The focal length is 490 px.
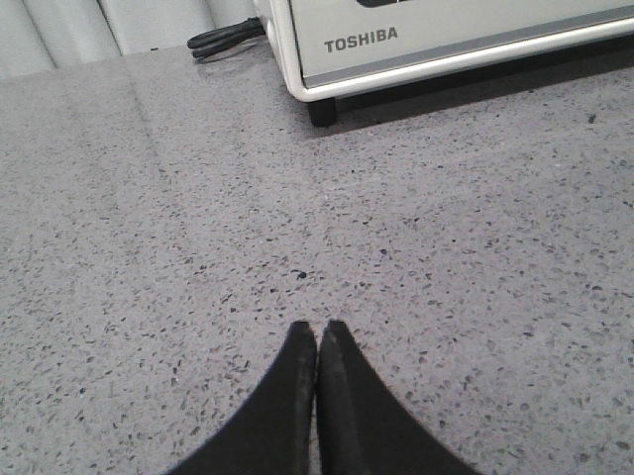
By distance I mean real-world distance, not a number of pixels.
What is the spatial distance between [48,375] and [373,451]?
0.541 feet

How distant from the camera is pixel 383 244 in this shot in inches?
8.11

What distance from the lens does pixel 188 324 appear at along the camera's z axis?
0.631 feet

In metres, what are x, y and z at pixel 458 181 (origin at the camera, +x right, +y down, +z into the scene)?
(0.066, -0.017, 0.229)

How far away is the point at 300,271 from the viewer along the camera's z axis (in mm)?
204

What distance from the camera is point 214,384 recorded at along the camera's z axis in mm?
167

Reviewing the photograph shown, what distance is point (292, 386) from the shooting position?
83mm

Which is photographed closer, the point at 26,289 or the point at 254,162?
the point at 26,289

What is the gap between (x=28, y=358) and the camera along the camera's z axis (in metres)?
0.195

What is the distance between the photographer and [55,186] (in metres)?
0.319

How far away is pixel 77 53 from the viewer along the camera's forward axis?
57.7cm

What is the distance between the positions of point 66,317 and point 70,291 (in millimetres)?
18

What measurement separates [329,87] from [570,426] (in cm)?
20.4

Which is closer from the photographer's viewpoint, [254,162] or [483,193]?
[483,193]

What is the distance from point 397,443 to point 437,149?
0.206m

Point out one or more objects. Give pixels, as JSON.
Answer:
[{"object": "black power cord", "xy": [222, 38]}]

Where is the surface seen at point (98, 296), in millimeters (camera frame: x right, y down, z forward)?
(-97, 35, 218)

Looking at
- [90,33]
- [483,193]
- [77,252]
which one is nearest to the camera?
[483,193]
